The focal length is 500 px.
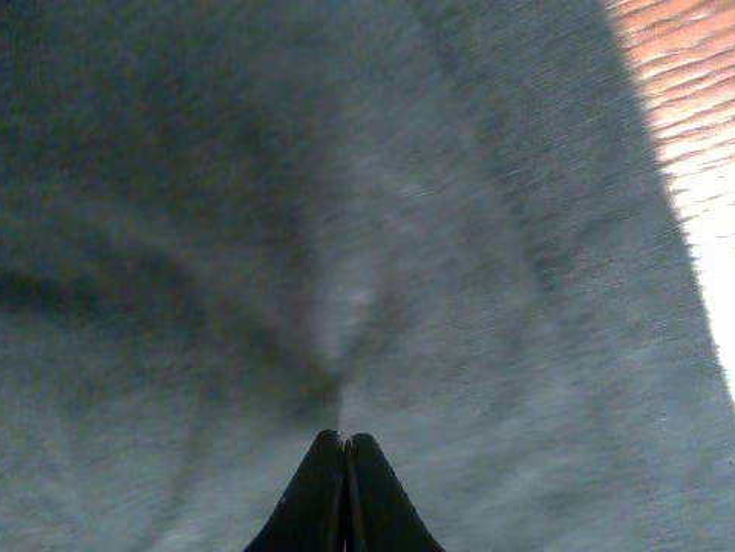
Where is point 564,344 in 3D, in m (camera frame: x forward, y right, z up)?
(0.100, 0.039, -0.013)

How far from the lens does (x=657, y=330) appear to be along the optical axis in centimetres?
9.7

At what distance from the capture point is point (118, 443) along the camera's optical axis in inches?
4.60

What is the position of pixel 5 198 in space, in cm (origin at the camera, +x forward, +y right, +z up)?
(9.6, -7.3, 1.6)

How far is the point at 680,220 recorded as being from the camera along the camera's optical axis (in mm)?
89

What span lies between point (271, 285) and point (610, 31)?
0.240ft

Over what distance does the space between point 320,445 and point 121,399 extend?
0.057m

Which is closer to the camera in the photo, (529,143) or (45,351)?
(529,143)

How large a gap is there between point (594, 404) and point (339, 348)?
0.054 metres

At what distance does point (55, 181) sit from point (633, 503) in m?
0.140

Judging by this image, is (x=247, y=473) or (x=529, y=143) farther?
(x=247, y=473)

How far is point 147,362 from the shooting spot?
0.355 feet

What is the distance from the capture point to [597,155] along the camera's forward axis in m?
0.087

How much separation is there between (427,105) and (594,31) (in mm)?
28

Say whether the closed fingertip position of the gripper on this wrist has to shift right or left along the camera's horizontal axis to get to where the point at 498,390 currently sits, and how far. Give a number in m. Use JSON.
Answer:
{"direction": "right", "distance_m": 0.032}

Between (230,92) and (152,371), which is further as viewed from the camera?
(152,371)

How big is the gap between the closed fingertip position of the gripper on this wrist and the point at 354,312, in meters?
0.028

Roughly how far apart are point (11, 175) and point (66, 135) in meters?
0.015

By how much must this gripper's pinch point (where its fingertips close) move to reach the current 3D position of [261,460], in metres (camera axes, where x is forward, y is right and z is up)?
(0.021, -0.020, -0.009)

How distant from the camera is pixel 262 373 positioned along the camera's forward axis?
10.7 cm

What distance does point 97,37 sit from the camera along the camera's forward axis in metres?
0.084

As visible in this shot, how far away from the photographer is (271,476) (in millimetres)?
117

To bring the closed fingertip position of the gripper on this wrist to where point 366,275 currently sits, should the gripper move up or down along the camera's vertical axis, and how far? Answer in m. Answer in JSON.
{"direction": "up", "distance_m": 0.035}

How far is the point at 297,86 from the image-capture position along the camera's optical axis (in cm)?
8.5

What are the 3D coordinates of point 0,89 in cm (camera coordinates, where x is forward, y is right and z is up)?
(8.8, -6.8, 3.5)
